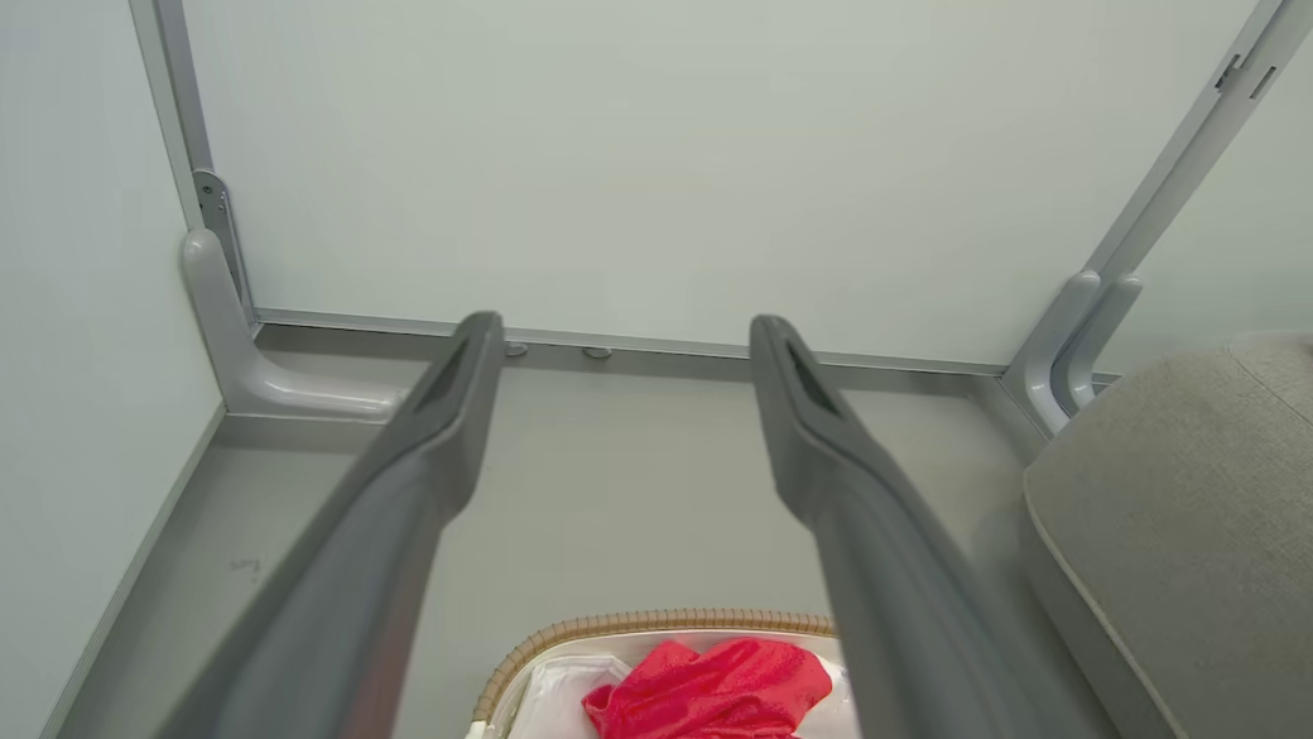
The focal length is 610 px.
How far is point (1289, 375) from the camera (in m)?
0.422
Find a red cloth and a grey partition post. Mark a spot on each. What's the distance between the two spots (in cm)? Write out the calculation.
Red cloth: pixel (700, 715), depth ≈ 36.4 cm
Grey partition post: pixel (941, 662), depth ≈ 5.6 cm
Gap across the image ≈ 22.1 cm
Depth gap = 36.4 − 5.6 = 30.8 cm
Distance = √(gap across the image² + depth gap²) = √(22.1² + 30.8²) = 37.9 cm
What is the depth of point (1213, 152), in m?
0.652
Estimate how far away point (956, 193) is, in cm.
65.3
